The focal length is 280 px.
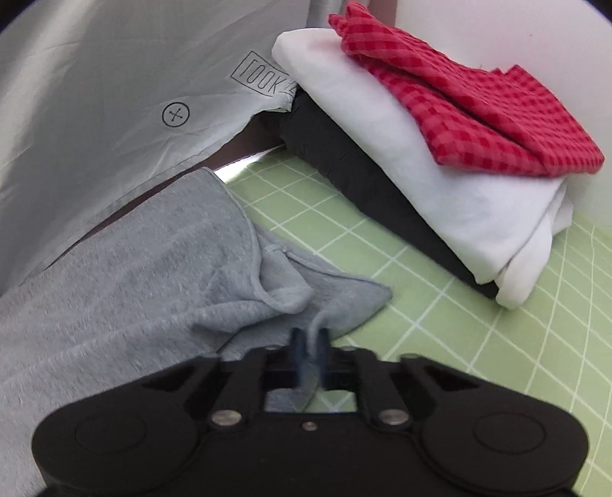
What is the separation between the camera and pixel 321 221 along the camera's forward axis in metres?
0.255

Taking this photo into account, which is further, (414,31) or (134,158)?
(414,31)

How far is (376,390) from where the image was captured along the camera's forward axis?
2.68 inches

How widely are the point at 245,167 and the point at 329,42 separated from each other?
175 mm

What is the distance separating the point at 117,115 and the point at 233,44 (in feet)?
0.433

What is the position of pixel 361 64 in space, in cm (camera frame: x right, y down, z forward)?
(4.2, -17.4, 19.7)

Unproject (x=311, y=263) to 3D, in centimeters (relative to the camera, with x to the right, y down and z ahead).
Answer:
(0.0, -0.3, 19.3)

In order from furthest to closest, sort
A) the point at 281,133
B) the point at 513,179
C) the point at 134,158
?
the point at 281,133, the point at 134,158, the point at 513,179

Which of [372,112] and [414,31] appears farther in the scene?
[414,31]

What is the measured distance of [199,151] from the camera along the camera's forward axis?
0.863ft

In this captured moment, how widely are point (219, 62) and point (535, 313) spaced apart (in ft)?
1.196

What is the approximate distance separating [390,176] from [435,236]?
0.059 m

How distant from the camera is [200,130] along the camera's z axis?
254 millimetres

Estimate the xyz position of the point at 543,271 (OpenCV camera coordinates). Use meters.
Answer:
(0.219, 0.004, 0.206)

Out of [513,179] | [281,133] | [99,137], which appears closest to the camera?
[513,179]

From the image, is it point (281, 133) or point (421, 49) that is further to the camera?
point (281, 133)

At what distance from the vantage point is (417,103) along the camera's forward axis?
16.1 centimetres

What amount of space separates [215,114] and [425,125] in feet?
0.687

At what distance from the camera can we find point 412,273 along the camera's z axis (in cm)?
21.1

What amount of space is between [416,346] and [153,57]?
1.025 ft

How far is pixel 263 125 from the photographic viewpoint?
29.7 centimetres

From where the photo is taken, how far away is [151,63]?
0.173 meters

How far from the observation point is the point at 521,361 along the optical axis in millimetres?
152
